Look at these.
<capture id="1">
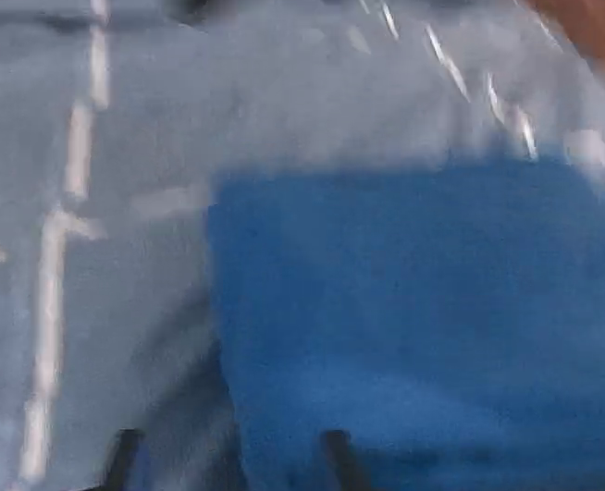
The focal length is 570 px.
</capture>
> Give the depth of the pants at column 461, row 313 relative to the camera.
199 mm
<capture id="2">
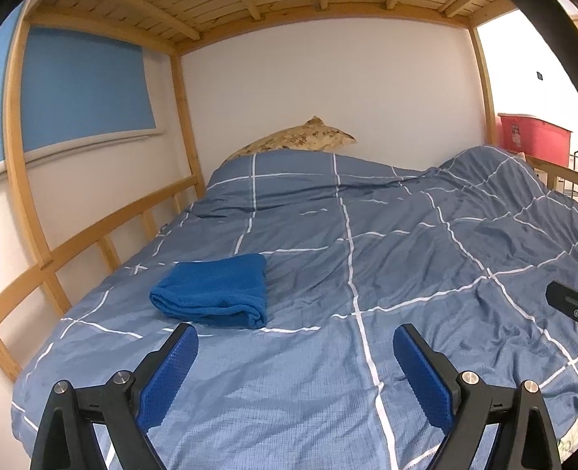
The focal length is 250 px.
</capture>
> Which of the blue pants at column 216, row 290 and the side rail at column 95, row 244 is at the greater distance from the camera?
The side rail
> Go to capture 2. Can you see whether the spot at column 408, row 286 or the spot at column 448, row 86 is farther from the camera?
The spot at column 448, row 86
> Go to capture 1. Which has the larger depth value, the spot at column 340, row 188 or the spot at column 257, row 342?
The spot at column 340, row 188
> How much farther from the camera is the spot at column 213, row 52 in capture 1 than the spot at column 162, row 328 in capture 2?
92 mm
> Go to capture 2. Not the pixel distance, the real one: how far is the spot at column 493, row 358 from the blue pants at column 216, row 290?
485 mm
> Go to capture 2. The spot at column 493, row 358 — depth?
233 mm
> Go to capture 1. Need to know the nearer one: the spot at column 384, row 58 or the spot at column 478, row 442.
The spot at column 478, row 442
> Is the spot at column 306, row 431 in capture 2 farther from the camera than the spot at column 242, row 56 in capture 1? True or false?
False
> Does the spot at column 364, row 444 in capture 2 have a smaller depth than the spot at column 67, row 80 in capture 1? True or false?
True
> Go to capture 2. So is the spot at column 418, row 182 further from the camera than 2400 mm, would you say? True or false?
False
